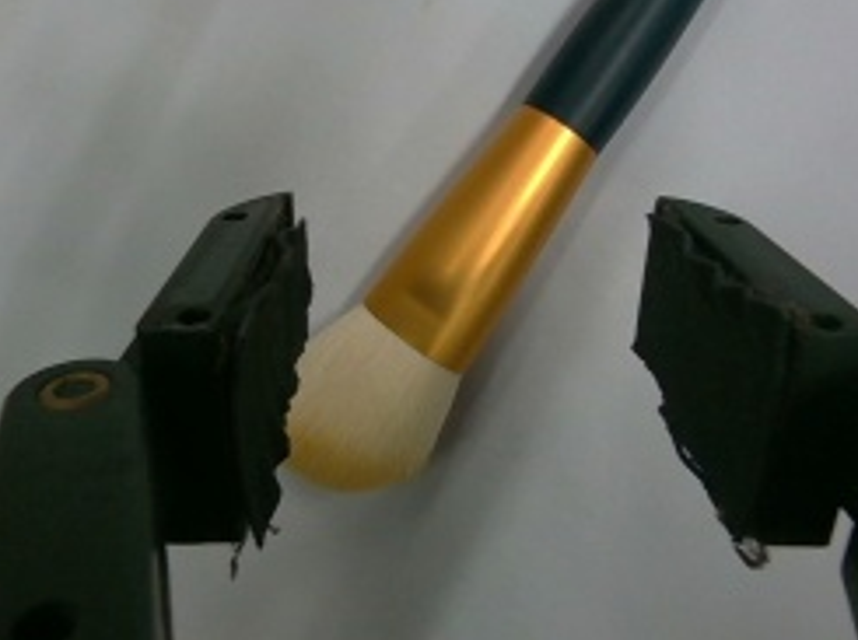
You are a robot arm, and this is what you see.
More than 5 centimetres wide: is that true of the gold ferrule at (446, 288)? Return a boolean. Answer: False
